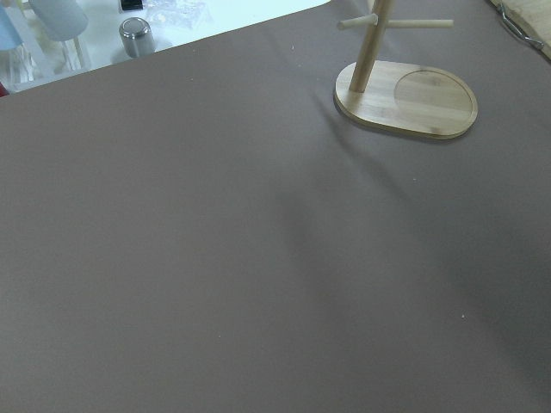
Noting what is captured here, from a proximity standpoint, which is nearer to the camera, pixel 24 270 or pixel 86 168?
pixel 24 270

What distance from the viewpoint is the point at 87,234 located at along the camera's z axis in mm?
492

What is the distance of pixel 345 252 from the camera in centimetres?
49.8

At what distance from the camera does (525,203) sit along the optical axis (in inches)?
21.44

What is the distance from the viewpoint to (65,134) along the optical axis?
55.7 cm

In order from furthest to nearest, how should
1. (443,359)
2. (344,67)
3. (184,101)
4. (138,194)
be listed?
1. (344,67)
2. (184,101)
3. (138,194)
4. (443,359)

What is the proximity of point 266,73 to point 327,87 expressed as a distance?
0.098 m

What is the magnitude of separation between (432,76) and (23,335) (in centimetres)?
66.0

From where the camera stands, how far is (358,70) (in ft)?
1.891

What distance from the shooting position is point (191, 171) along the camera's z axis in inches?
21.25

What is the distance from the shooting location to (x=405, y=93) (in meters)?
0.615

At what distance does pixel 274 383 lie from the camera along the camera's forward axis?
0.425 m

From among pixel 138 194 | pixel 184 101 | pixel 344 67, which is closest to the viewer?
pixel 138 194

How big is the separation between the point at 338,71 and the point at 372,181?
0.671 feet

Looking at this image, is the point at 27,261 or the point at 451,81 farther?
the point at 451,81

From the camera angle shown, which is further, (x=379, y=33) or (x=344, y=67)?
(x=344, y=67)

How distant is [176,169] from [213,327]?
218 millimetres

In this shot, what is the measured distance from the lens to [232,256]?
488mm

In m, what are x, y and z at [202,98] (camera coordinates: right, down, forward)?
(-0.110, -0.165, 0.599)

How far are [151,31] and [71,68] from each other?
0.172 metres

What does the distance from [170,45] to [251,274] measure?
53.9 centimetres

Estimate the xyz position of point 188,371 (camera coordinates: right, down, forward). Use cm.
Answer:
(-9.3, 17.3, 42.6)

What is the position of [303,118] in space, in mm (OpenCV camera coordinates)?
(41, -134, 592)
